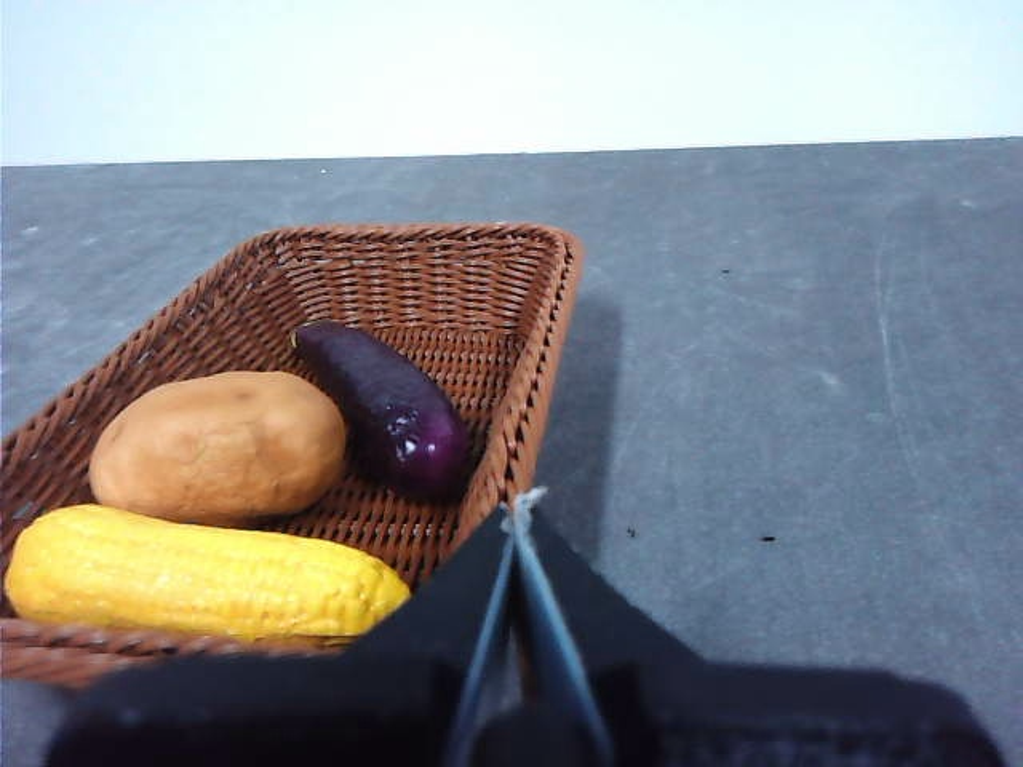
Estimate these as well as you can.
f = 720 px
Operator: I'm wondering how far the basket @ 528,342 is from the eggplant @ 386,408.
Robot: 68 mm
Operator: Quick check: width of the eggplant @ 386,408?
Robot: 38 mm
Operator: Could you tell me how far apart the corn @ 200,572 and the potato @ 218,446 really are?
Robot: 48 mm
